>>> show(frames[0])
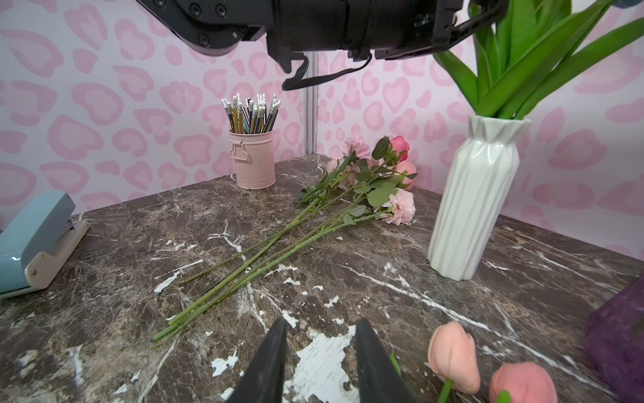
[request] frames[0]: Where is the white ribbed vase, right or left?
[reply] right
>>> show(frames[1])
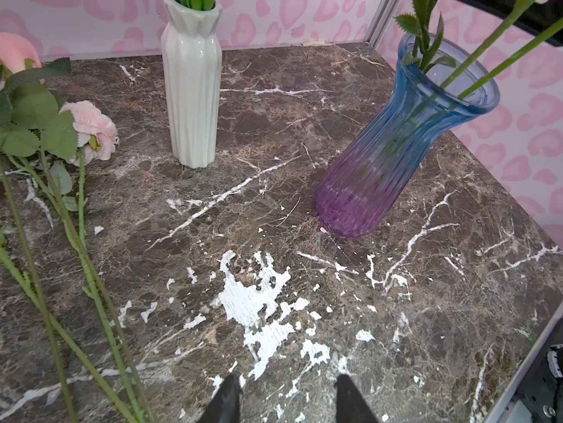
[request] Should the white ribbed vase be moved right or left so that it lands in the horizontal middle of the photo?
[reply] right
